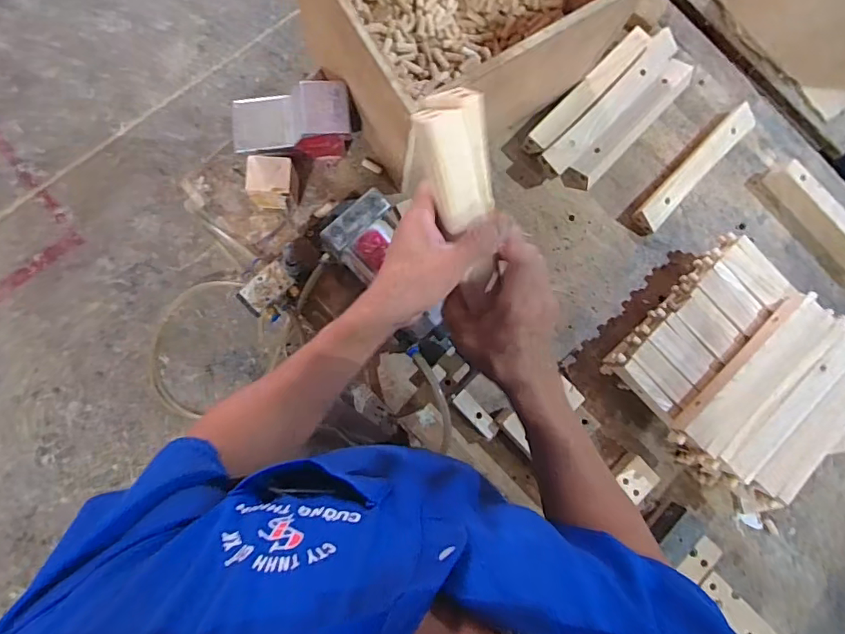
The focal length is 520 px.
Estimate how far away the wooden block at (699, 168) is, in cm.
79.0
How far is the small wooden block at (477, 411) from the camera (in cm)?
71.1
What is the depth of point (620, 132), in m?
0.766
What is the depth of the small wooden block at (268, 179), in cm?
70.0
